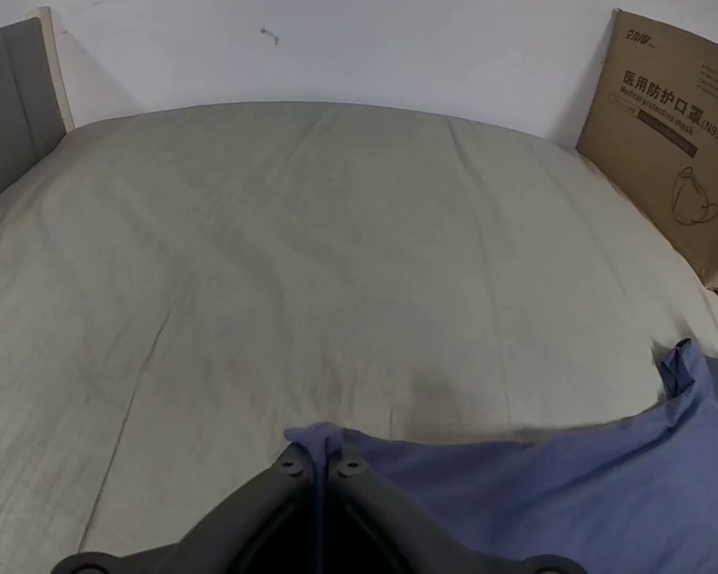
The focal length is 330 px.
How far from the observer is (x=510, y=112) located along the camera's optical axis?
791mm

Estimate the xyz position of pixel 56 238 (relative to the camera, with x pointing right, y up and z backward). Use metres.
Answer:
(-0.373, 0.067, -0.290)

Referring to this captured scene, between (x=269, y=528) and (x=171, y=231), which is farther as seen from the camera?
(x=171, y=231)

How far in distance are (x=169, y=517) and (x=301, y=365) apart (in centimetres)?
13.7

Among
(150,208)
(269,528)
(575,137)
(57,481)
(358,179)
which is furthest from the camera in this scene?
(575,137)

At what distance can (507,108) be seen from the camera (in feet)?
2.573

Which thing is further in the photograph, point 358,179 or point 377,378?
point 358,179

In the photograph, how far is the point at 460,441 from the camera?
204 millimetres

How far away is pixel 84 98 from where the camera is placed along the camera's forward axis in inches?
23.37

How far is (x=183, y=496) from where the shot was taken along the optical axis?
15.1cm

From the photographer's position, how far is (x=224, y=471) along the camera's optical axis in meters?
0.168

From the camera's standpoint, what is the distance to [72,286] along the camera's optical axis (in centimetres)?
24.4

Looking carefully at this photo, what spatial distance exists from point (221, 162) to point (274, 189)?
0.406 ft

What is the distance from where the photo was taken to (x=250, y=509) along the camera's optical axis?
65 millimetres

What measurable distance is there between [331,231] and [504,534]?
0.307 metres

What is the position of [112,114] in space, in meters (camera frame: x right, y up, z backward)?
(-0.655, 0.488, -0.650)

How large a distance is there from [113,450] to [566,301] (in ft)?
1.417

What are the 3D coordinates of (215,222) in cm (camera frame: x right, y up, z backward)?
(-15.5, 7.2, -33.2)

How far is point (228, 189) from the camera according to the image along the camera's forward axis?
38.4cm

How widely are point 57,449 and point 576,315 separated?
480 millimetres

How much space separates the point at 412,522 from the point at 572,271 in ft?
1.313

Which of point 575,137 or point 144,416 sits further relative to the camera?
point 575,137

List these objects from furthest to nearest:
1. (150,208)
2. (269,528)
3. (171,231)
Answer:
(150,208)
(171,231)
(269,528)
